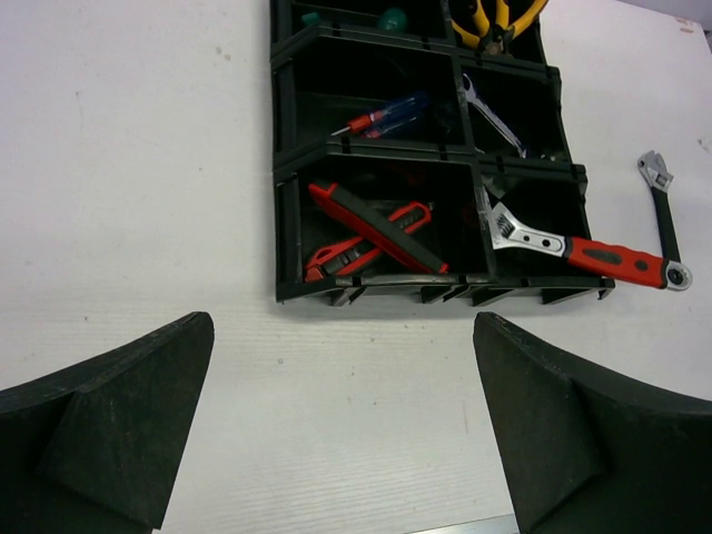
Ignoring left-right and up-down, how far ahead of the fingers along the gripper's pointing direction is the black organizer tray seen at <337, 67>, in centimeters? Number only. 33.8
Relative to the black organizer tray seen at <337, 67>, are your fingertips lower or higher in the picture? lower
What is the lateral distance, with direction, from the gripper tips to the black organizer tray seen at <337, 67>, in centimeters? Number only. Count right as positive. -1.5
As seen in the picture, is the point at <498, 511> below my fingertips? yes
